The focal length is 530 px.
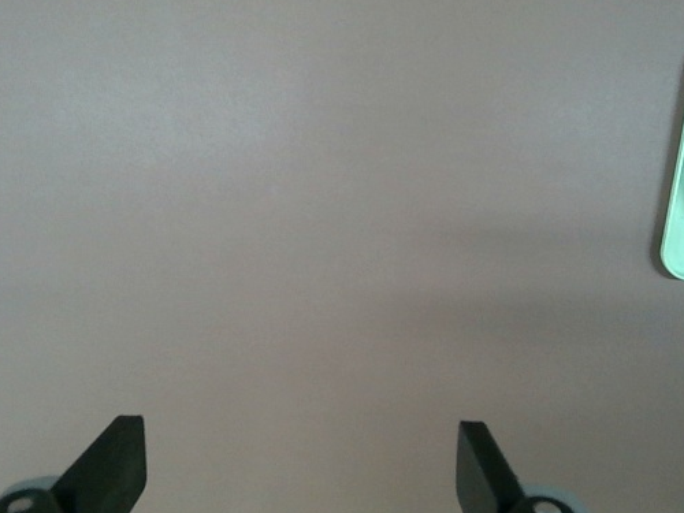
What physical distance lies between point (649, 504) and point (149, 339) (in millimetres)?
646

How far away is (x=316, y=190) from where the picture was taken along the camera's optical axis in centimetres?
60.0

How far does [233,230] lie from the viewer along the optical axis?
1.995 feet

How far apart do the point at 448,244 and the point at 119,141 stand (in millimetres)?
390

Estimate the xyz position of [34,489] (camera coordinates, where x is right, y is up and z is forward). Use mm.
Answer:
(-64, -48, 109)

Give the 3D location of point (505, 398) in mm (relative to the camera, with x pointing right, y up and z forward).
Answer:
(196, -171, 639)

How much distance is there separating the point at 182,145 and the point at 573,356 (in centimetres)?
51.6

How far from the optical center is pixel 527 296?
24.31 inches

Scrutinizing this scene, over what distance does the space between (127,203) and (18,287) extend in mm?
171

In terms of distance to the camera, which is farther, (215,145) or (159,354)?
(159,354)

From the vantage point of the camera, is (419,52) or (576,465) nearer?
(419,52)

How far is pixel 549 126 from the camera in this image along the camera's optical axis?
0.585 metres

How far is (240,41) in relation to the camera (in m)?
0.573

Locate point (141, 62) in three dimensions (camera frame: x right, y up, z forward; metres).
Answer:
(-0.221, 0.215, 0.577)

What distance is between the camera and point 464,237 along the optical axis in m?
0.607

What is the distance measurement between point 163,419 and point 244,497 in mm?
142

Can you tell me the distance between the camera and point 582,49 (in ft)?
1.874

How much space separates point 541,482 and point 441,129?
17.58 inches

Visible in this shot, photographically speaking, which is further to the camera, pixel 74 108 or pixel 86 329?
pixel 86 329

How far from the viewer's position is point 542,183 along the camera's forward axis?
59.6 centimetres

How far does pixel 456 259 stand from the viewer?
0.611 m
